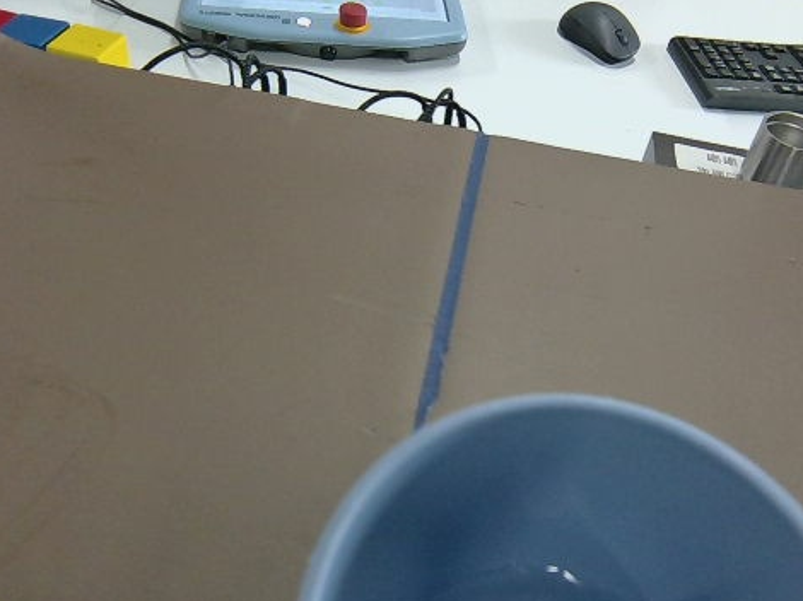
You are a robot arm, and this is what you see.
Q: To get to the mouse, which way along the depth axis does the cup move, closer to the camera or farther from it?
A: Farther.
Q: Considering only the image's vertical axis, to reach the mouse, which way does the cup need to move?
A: Up.
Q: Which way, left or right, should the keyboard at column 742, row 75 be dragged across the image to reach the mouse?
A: Left.
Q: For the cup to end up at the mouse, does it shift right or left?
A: Left.
